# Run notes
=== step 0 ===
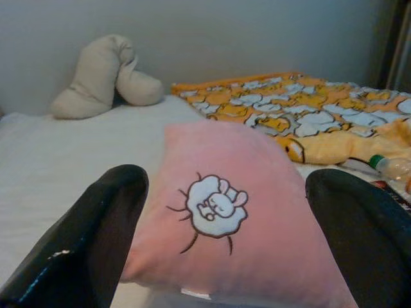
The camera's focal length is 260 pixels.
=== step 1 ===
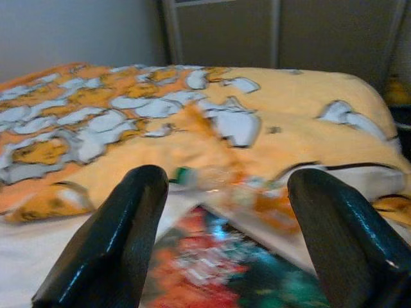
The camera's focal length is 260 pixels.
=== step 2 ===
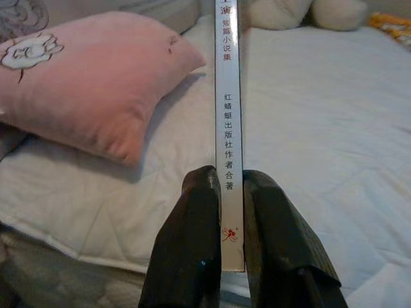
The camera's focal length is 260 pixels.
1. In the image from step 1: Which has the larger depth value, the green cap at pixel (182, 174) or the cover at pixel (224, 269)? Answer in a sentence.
That would be the green cap.
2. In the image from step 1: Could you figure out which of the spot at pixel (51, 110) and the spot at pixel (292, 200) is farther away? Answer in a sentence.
The spot at pixel (51, 110) lies farther out.
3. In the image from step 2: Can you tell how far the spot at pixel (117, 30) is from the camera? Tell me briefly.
Close to 40.3 cm.
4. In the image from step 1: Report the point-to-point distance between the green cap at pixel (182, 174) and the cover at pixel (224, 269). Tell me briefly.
roughly 14.1 cm
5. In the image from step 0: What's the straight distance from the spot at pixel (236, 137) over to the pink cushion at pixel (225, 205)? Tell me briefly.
About 15.4 cm apart.
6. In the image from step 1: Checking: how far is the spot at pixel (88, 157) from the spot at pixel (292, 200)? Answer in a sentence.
I'd say 47.2 cm.
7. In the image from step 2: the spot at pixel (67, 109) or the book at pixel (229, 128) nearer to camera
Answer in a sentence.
The book at pixel (229, 128) is closer to the camera.
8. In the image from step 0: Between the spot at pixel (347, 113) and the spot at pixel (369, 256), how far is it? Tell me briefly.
Around 90.6 cm, point to point.
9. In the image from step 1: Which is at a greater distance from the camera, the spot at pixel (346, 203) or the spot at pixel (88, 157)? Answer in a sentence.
The spot at pixel (88, 157) lies farther out.
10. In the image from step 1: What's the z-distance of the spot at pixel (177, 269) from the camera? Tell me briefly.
About 28.4 cm from the camera.
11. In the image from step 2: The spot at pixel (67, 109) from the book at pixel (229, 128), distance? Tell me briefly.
Straight line: 27.4 cm.
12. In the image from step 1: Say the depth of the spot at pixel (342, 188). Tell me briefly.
About 7.7 cm.
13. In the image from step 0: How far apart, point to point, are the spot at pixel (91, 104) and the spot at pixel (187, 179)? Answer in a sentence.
I get 89.7 cm.
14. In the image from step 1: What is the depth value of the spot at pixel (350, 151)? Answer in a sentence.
That's 38.8 cm.
